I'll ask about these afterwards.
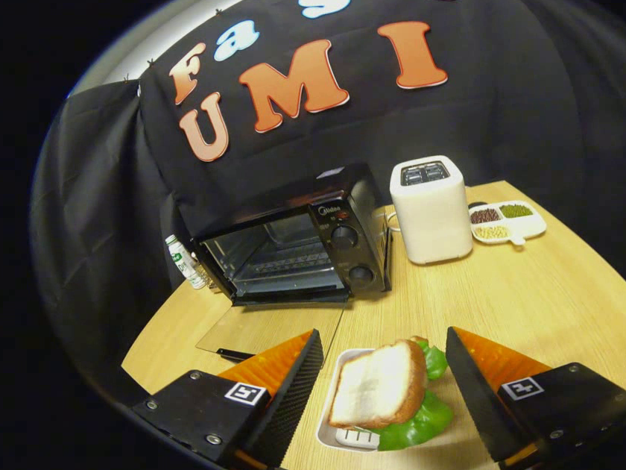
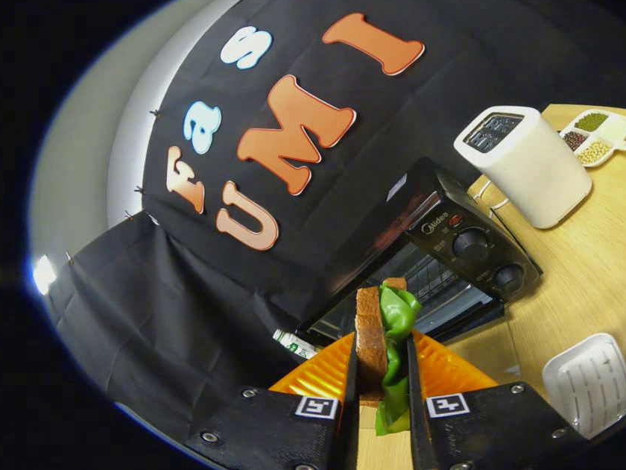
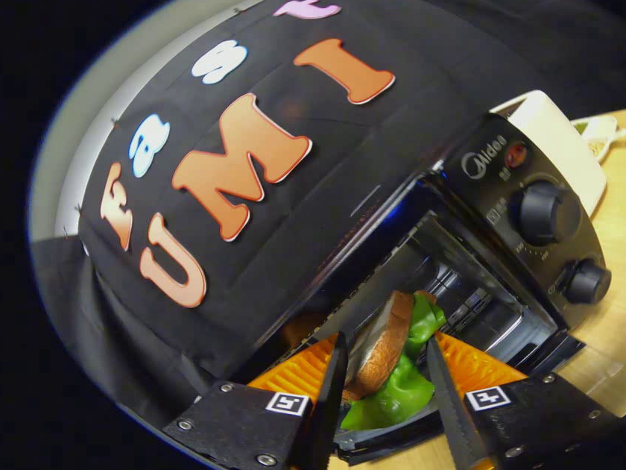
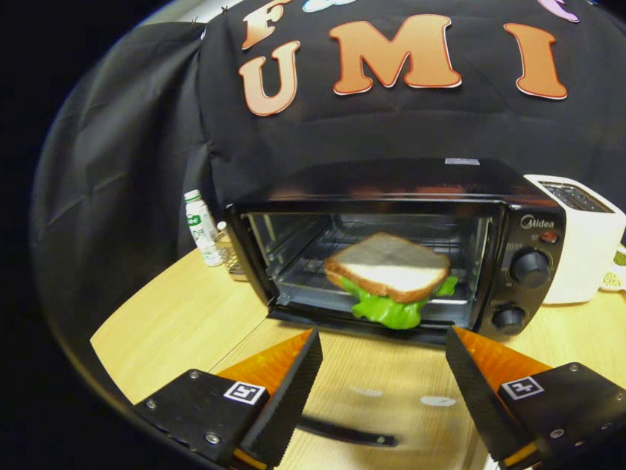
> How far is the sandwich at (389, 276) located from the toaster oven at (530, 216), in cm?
The segment joining the sandwich at (389, 276) and the toaster oven at (530, 216) has a length of 13.4 cm.
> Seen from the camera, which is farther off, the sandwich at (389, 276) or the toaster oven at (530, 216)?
From the camera's viewpoint, the farther of the sandwich at (389, 276) and the toaster oven at (530, 216) is the sandwich.
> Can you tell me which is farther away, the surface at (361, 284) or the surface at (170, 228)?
Of the surface at (361, 284) and the surface at (170, 228), the one farther from the camera is the surface at (170, 228).
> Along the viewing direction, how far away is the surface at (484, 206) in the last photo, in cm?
The range from the camera to the surface at (484, 206) in the last photo is 13.5 cm.
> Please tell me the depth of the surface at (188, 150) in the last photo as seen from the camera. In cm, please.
In camera coordinates, the surface at (188, 150) in the last photo has a depth of 90.3 cm.
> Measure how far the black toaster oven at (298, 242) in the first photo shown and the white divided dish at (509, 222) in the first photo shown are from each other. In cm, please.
Measured point to point, the black toaster oven at (298, 242) in the first photo shown and the white divided dish at (509, 222) in the first photo shown are 45.4 cm apart.
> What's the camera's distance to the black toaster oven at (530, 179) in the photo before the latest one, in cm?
The range from the camera to the black toaster oven at (530, 179) in the photo before the latest one is 7.4 cm.
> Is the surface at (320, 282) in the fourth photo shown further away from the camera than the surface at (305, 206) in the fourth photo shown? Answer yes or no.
Yes.
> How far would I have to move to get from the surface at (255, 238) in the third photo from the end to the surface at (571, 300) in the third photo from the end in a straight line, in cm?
The distance separating the surface at (255, 238) in the third photo from the end and the surface at (571, 300) in the third photo from the end is roughly 100.0 cm.
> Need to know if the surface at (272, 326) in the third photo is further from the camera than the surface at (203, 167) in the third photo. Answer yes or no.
No.
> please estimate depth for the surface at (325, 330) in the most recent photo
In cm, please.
The distance from the camera to the surface at (325, 330) in the most recent photo comes out to 29.9 cm.
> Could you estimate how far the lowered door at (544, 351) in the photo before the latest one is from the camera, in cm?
The lowered door at (544, 351) in the photo before the latest one appears at a camera distance of 9.1 cm.
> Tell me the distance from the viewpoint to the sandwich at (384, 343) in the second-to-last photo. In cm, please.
The camera is separated from the sandwich at (384, 343) in the second-to-last photo by 10.2 cm.
